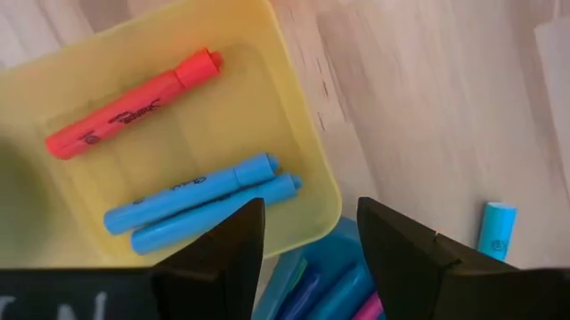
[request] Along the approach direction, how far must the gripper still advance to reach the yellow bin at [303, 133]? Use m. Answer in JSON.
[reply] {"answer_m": 0.100}
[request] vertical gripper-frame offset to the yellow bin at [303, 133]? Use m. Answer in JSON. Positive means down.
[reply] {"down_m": -0.006}
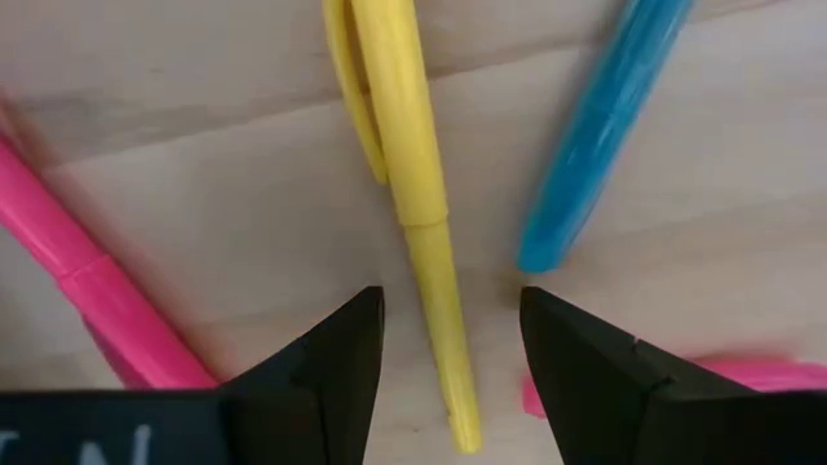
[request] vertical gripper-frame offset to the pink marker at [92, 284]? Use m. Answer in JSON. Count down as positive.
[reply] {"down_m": -0.010}
